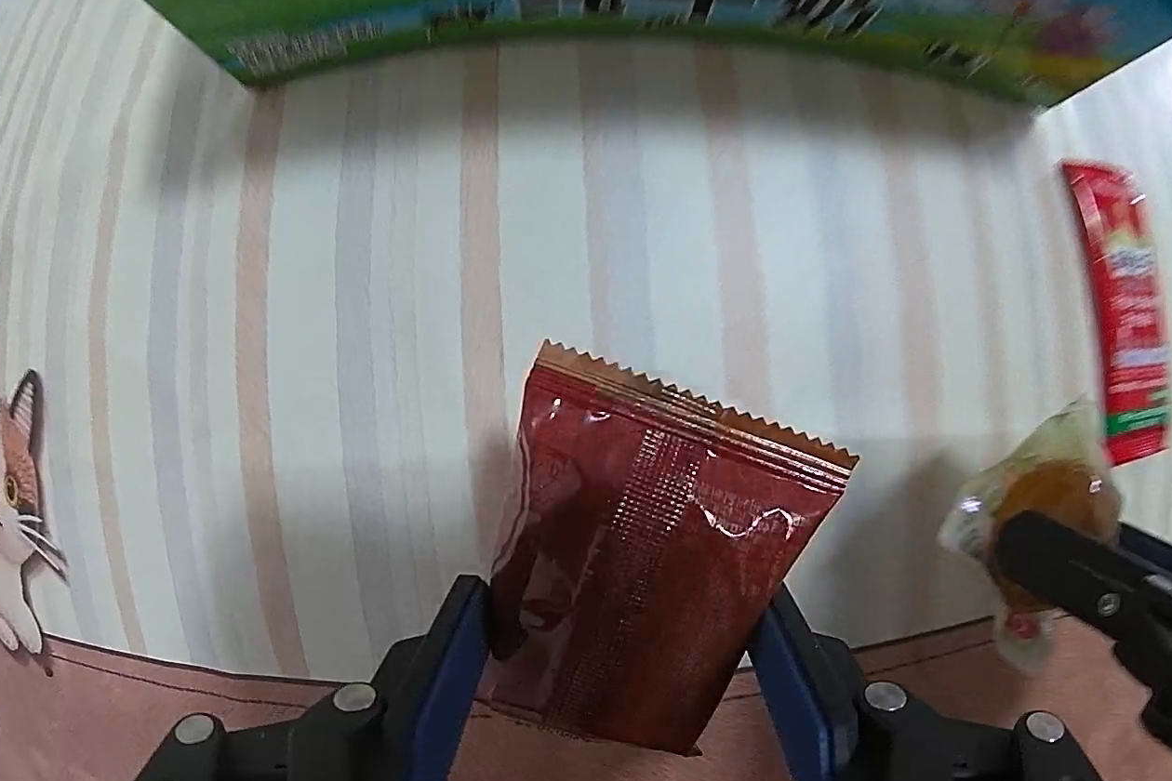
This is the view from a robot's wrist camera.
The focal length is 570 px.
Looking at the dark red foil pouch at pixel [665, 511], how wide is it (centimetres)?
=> about 4.9 cm
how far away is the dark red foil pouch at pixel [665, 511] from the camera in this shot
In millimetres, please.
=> about 95 mm
